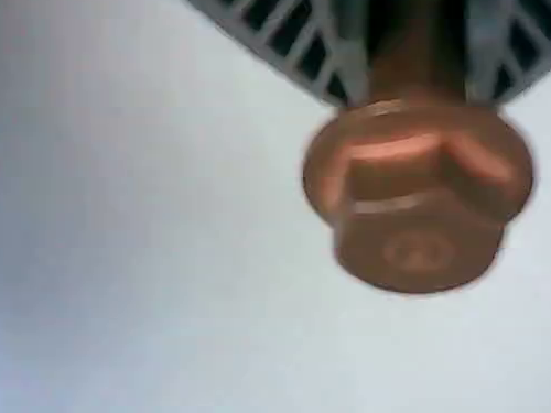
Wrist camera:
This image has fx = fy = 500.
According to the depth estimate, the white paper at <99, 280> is 28.9 cm from the camera.
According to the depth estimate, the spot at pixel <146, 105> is 28.6 cm from the camera.
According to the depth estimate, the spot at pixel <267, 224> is 27.9 cm from the camera.
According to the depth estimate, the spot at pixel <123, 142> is 28.8 cm from the camera.
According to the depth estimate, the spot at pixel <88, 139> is 28.9 cm from the camera.
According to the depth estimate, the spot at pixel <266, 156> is 27.9 cm from the camera.
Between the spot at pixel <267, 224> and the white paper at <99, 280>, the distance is 10.2 cm.
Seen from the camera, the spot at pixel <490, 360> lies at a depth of 26.4 cm.
